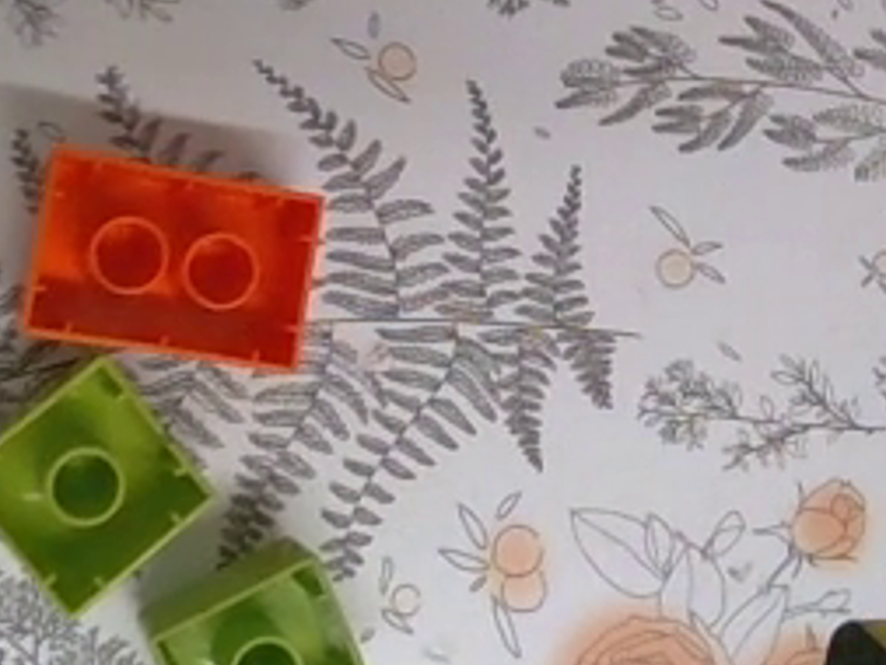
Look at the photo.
Q1. Length of the orange lego at (x=152, y=257) (inches)? Use a full sentence.
A1. Along its longest axis, the orange lego at (x=152, y=257) measures 1.9 inches.

Q2. How much jaw opening does the orange lego at (x=152, y=257) require (inches)? Use a full sentence.
A2. The orange lego at (x=152, y=257) is approximately 1.2 inches in width.

Q3. how far away is the orange lego at (x=152, y=257) from the camera in this shot
Give it in inches. Use a full sentence.
A3. The camera is separated from the orange lego at (x=152, y=257) by 9.2 inches.

